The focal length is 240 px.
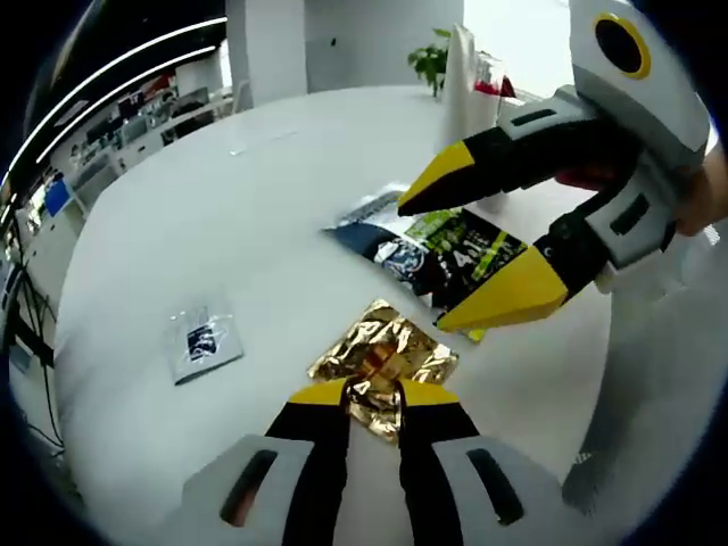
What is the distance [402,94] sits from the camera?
2.744 ft

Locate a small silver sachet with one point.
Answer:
(205, 341)

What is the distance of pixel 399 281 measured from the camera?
16.9 centimetres

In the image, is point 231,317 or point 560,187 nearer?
point 231,317

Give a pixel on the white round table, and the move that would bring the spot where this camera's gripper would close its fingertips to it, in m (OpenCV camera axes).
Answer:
(228, 205), offset (-0.164, -0.129, 0.118)

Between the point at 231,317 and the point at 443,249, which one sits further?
the point at 443,249

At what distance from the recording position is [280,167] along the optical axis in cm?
30.0

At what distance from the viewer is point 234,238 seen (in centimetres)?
20.4

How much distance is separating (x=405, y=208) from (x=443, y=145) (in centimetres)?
14.1

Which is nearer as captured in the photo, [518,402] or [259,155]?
[518,402]

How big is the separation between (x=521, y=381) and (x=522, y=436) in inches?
1.44

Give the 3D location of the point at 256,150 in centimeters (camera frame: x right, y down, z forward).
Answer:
(-20.2, -21.7, 36.1)

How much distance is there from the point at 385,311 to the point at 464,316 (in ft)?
0.262

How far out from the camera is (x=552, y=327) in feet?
0.467

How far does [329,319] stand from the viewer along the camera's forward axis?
0.497ft

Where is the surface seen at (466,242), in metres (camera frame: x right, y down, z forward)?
(0.084, -0.025, 0.194)

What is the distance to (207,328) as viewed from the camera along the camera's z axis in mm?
142

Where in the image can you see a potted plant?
[430,59]

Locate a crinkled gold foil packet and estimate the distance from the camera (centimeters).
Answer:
(381, 347), 13.8 centimeters

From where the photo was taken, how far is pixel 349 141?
0.365m

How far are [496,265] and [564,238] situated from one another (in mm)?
120
